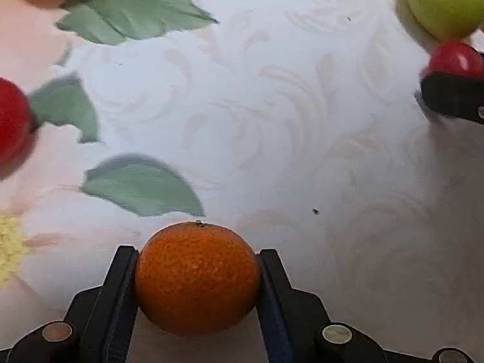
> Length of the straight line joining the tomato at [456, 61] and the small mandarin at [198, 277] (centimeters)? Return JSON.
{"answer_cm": 14.8}
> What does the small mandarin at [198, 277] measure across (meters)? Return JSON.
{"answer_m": 0.034}
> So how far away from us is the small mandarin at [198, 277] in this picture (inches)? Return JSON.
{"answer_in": 3.8}
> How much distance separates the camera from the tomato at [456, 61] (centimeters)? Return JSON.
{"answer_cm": 14.8}
